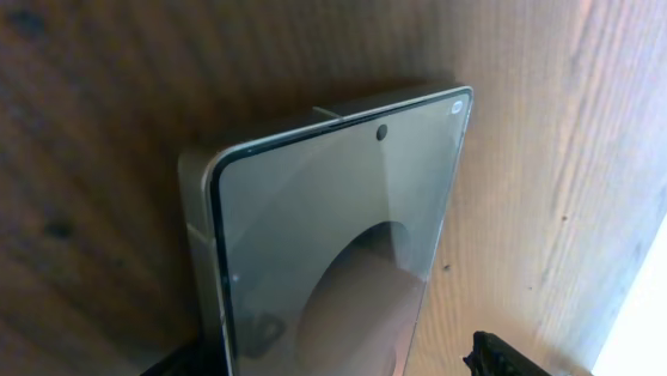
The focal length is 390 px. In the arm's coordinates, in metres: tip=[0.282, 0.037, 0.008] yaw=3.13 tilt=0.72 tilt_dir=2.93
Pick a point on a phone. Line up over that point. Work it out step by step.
Phone: at (314, 190)
Where the gripper would land: (321, 324)
Gap right in the picture ~ 0.000 m
Gap up in the picture ~ 0.041 m
Picture right, in the arm's axes = (cos(yaw), sin(yaw)) = (cos(3.13), sin(3.13)) = (-1.000, 0.012)
Picture up, in the arm's axes = (-sin(yaw), cos(yaw)) = (-0.012, -1.000)
Move = gap right * picture right + gap up * picture up = 0.000 * (-1.000, 0.012) + 0.041 * (-0.012, -1.000) = (0.000, -0.041) m
Target = tip + move = (0.282, 0.037) + (0.000, -0.041) = (0.282, -0.004) m
Distance to move = sqrt(0.000**2 + (-0.041)**2) = 0.041 m
Lined up already (within 0.02 m)? 0.041 >= 0.02, so no
